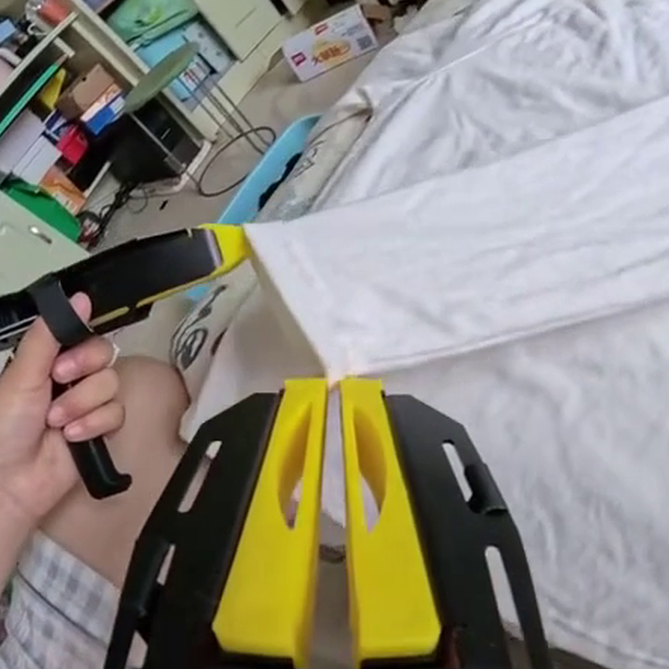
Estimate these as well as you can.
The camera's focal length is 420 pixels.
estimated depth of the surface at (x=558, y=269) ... 24.9 cm
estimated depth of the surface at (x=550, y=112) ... 34.3 cm
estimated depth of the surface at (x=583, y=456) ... 20.4 cm
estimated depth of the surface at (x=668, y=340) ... 20.7 cm
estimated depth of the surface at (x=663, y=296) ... 21.9 cm
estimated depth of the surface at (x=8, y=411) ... 17.8 cm
